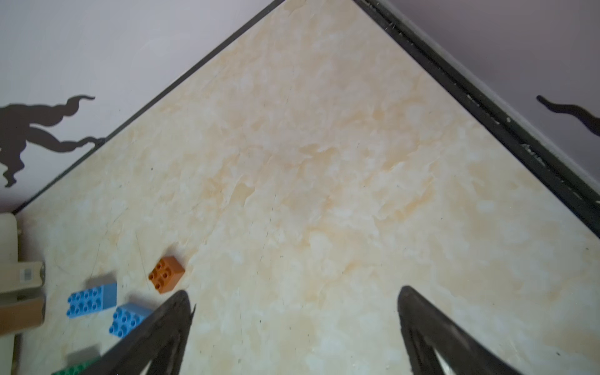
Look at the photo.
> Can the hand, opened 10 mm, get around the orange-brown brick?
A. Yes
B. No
B. No
